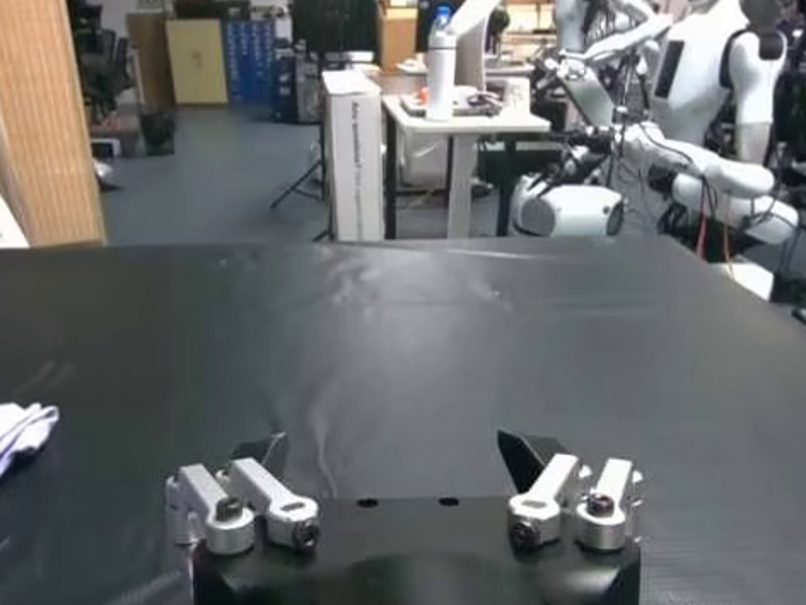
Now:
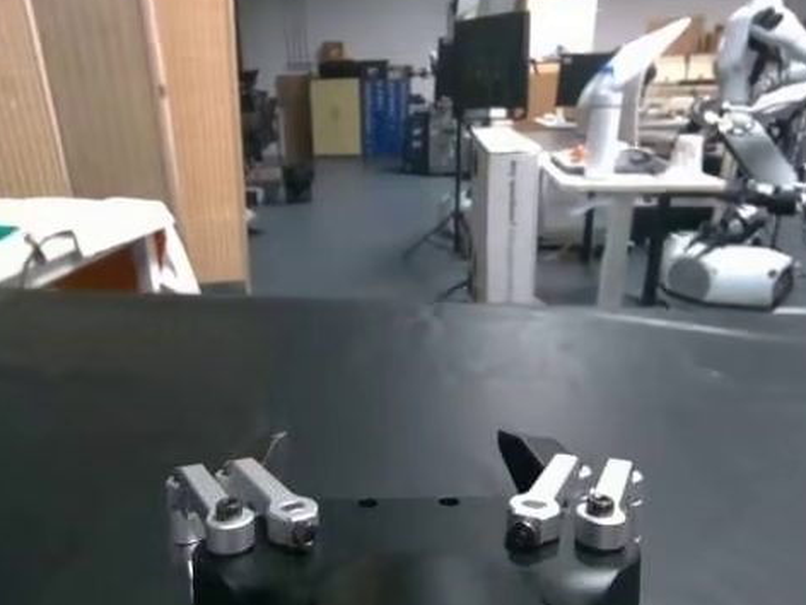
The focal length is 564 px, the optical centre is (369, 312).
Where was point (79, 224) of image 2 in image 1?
out of view
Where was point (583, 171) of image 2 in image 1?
[424, 113]
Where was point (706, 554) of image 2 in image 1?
[449, 443]
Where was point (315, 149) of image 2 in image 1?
[177, 97]
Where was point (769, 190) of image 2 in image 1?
[590, 131]
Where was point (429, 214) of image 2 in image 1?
[298, 163]
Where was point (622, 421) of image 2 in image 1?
[404, 338]
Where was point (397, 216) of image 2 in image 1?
[265, 166]
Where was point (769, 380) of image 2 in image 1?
[540, 293]
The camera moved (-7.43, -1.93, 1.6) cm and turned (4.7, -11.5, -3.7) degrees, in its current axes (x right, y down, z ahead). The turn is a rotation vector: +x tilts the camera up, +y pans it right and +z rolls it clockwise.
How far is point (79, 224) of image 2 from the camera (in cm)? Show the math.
Match in image 1: out of view, so can't triangulate
Depth by eye ≈ 108.5 cm
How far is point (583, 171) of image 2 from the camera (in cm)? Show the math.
Match in image 1: (424, 113)
Lens distortion: small
Without the rotation = (424, 113) rotated by (-4.7, 11.5, 3.7) degrees = (551, 164)
Shift in x = 551 - 583 = -32 px
Pixels from centre = 551 - 369 = 182 px
Depth = (focal length × move right - pixels from centre × move ahead) / shift = (564 × (-7.43) - 182 × 1.6) / (-32) = (-4190.52 - 291.2) / (-32) = -4481.72 / (-32) = 140.1 cm
